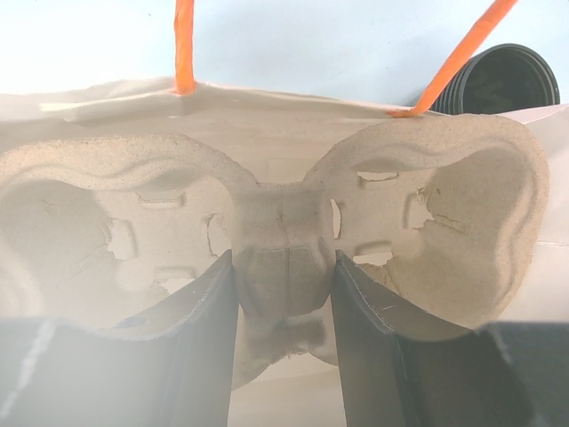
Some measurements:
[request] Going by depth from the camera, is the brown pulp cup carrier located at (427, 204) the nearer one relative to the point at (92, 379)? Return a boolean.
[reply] false
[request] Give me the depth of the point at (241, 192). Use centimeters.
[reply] Roughly 12.3 centimetres.
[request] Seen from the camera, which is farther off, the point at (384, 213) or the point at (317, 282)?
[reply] That's the point at (384, 213).
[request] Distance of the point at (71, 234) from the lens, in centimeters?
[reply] The depth is 14.8 centimetres.
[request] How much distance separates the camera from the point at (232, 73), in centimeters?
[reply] Roughly 36.1 centimetres.
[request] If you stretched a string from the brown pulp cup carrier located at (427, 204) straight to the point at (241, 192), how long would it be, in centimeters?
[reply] Around 10.0 centimetres.
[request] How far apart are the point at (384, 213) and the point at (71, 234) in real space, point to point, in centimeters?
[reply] It's about 14.4 centimetres.
